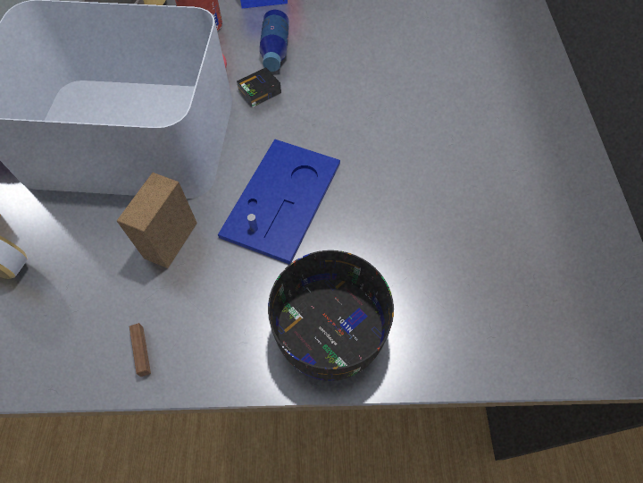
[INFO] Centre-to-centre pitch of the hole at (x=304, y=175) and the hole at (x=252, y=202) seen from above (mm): 89
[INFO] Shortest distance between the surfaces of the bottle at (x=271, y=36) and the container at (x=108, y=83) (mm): 72
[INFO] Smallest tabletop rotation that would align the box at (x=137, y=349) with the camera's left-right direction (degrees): 71
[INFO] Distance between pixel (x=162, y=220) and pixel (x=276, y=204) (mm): 167
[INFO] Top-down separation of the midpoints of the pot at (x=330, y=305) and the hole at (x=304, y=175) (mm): 237
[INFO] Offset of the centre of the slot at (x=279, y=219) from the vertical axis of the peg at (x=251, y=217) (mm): 38
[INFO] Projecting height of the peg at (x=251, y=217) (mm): 30
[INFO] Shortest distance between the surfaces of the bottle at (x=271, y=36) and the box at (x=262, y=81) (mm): 6
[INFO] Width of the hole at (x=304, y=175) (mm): 40
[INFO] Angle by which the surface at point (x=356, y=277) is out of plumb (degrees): 5
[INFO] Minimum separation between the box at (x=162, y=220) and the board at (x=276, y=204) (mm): 40
